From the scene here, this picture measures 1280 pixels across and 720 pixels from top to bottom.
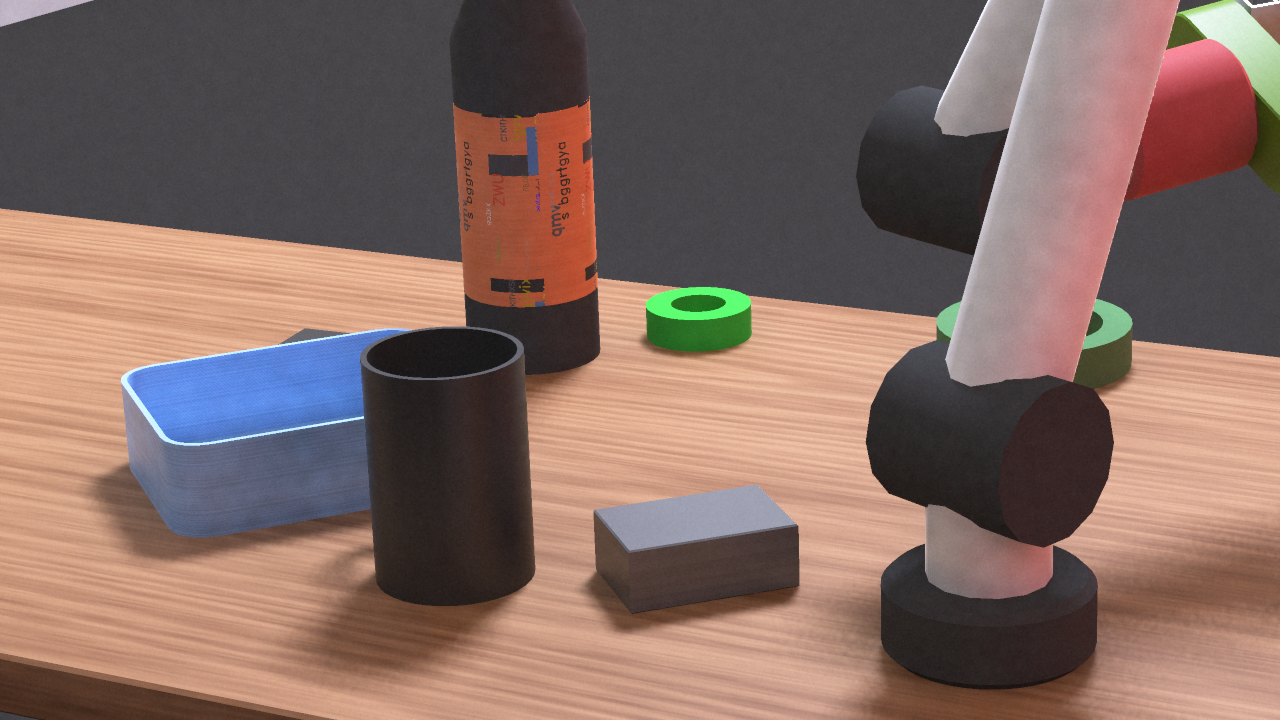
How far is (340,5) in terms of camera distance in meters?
5.852

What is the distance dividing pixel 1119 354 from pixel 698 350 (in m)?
0.240

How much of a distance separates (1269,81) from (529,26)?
1.369 ft

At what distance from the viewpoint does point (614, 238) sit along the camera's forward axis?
4.238 metres

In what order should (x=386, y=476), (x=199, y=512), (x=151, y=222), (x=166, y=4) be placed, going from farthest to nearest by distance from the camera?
(x=166, y=4), (x=151, y=222), (x=199, y=512), (x=386, y=476)

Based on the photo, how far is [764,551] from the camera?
131.6cm

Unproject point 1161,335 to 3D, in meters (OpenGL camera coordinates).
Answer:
(0.677, 0.032, -3.738)

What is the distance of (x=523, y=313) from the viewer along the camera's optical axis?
160.6 centimetres

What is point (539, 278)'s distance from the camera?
1.599 m

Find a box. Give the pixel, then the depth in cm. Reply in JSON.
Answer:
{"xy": [696, 548], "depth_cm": 130.4}

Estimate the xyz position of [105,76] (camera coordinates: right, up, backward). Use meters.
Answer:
(-0.990, 0.525, -5.335)

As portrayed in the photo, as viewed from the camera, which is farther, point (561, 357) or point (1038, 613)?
point (561, 357)

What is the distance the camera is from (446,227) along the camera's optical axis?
14.183 feet

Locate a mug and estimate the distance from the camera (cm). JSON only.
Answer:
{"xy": [448, 465], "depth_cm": 129.8}

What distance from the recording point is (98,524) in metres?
1.430

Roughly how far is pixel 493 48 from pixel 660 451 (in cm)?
24.2

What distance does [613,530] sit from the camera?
1.318m

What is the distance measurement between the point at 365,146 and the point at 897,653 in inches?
142.87

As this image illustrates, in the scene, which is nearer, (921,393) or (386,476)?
(921,393)
